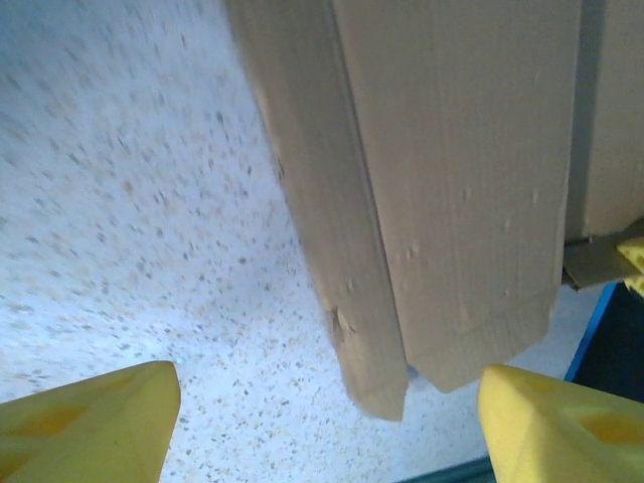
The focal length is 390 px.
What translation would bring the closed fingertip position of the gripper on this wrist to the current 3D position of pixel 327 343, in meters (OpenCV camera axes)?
(0.003, 0.036, 0.174)

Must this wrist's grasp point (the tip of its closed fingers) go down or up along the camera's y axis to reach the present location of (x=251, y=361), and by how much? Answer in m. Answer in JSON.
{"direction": "down", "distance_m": 0.038}

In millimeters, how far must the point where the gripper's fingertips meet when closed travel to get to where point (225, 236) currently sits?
126

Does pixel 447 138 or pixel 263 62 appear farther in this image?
pixel 447 138

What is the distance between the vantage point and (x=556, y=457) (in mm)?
63

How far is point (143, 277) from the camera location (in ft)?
0.607

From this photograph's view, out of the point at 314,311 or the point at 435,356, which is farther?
the point at 435,356

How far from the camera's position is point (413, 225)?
0.270 m

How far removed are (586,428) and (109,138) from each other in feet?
0.591

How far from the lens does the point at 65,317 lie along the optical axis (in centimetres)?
17.1

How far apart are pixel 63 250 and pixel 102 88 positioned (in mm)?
69

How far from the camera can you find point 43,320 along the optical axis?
0.167 metres

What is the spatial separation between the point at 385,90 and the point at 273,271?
0.407 ft

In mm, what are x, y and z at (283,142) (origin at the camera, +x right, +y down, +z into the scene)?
(-20, -51, 204)

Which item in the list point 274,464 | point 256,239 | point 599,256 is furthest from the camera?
point 599,256

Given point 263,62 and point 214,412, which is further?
point 214,412

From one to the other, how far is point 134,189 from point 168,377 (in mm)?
109

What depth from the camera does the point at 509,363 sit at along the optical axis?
0.438m

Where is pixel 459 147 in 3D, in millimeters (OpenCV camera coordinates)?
(93, -63, 265)

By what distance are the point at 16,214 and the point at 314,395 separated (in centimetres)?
20.7

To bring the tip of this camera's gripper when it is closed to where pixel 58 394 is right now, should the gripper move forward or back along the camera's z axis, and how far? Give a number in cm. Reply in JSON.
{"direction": "back", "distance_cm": 2.0}

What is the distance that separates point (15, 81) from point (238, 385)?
18.4 centimetres

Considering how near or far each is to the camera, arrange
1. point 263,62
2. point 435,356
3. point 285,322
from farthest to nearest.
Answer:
point 435,356 > point 285,322 > point 263,62

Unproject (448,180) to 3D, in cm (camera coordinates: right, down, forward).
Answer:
(8.7, -4.2, 27.0)

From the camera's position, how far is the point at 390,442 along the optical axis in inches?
13.75

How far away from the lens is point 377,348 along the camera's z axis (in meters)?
0.297

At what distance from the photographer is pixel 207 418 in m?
0.230
